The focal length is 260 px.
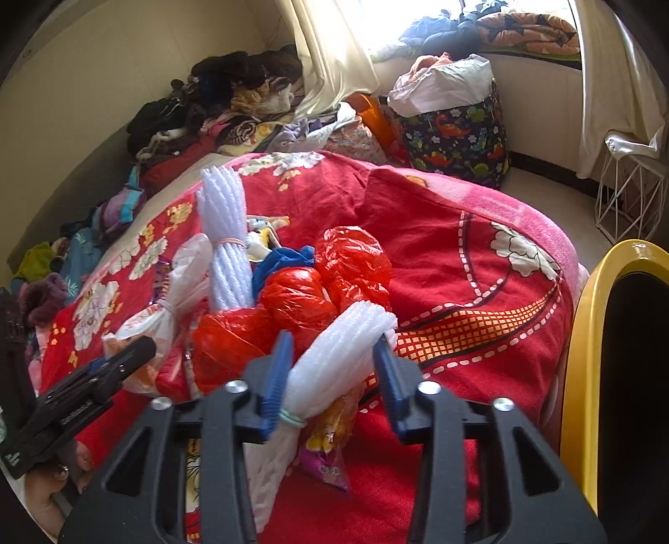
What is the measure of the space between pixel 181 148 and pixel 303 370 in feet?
5.56

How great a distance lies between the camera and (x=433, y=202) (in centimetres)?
22.7

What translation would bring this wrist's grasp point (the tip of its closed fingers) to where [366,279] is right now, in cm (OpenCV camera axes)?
(1.9, -3.3, 2.6)

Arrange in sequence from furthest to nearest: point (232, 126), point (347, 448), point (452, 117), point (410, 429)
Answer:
1. point (232, 126)
2. point (452, 117)
3. point (347, 448)
4. point (410, 429)

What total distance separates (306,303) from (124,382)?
0.546ft

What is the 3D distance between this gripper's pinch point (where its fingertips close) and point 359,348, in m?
0.03

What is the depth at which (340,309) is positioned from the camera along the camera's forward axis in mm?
142

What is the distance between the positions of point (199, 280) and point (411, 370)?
19.7 cm

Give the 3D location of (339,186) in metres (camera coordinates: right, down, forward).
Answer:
(0.008, -0.108, 0.303)

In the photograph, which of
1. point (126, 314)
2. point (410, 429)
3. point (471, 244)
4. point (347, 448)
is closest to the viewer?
point (410, 429)

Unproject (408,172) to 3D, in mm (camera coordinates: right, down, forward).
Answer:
(103, -140, 323)

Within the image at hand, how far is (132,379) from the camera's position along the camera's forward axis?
0.14 metres

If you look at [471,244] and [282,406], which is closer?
[282,406]

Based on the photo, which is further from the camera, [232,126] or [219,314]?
[232,126]

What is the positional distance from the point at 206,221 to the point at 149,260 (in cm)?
33.0

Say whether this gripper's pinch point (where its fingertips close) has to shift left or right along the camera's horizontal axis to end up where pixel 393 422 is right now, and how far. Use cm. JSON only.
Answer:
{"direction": "right", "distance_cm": 1.8}

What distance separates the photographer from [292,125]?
1270mm

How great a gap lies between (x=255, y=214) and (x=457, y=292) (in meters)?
0.27

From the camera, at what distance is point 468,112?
0.73m

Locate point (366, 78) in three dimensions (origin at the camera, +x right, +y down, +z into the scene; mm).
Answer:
(210, -1230, 1252)

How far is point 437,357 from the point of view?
146 mm

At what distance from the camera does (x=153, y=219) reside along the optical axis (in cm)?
48.6

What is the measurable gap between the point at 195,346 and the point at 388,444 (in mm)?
122

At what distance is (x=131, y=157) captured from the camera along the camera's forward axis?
3.819ft

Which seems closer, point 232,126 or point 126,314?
point 126,314

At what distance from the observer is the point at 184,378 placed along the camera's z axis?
14.3cm

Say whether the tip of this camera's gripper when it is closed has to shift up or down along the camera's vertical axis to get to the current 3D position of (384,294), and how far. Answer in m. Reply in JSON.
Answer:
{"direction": "up", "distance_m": 0.025}
